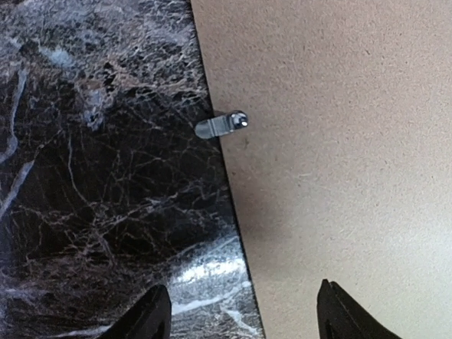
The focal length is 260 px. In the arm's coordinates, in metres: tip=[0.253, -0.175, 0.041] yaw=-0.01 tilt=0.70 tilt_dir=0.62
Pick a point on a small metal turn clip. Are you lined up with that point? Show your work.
Small metal turn clip: pixel (217, 126)
Where the gripper would land, going straight down: (210, 272)
Gap right in the picture: about 0.002 m
Gap up in the picture: about 0.067 m
Picture right, in the arm's axes = (cos(yaw), sin(yaw)) = (cos(-0.01), sin(-0.01)) = (1.000, -0.010)
Picture up, in the arm's axes = (-sin(yaw), cos(yaw)) = (0.010, 1.000)
Move = gap right * picture right + gap up * picture up = 0.002 * (1.000, -0.010) + 0.067 * (0.010, 1.000) = (0.003, 0.067) m
Target = tip + move = (0.253, -0.175) + (0.003, 0.067) = (0.256, -0.108) m
Length of the move = sqrt(0.003^2 + 0.067^2) = 0.067 m
Lined up (within 0.02 m)? 0.067 >= 0.02, so no
